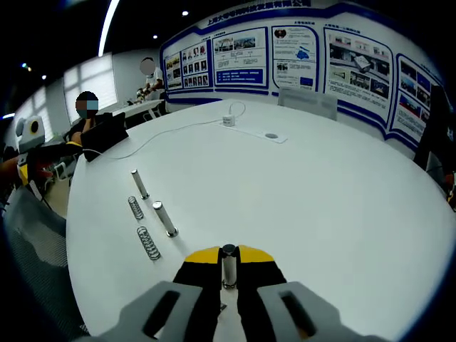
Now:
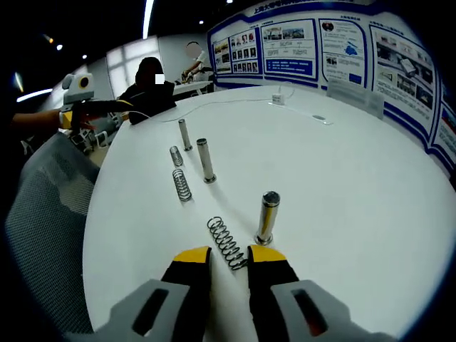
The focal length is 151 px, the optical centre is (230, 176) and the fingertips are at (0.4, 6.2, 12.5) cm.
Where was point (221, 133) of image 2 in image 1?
[175, 167]
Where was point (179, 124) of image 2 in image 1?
[132, 174]
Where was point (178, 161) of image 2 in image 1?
[138, 213]
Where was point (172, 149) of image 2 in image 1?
[130, 199]
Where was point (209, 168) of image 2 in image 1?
[169, 223]
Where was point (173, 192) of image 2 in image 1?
[141, 249]
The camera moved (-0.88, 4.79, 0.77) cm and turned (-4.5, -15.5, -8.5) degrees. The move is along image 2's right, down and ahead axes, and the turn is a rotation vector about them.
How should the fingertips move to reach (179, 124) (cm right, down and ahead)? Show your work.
Same point in image 1: (132, 174)
Lens distortion: too large to triangulate
Estimated depth ≈ 23.2 cm
Right of the camera ≈ -8.5 cm
Down from the camera ≈ -8.8 cm
From the fingertips = (right, down, depth) − fingertips = (-8.5, -8.8, 23.2) − (0.4, 6.2, 12.5) = (-8.9, -15.0, 10.7) cm
Between the fingers? no
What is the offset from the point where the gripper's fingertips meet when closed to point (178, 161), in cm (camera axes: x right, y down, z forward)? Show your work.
Same point in image 1: (138, 213)
Lens distortion: too large to triangulate
Estimated depth ≈ 22.7 cm
Right of the camera ≈ -8.2 cm
Down from the camera ≈ -2.4 cm
From the fingertips = (right, down, depth) − fingertips = (-8.2, -2.4, 22.7) − (0.4, 6.2, 12.5) = (-8.6, -8.6, 10.2) cm
Between the fingers? no
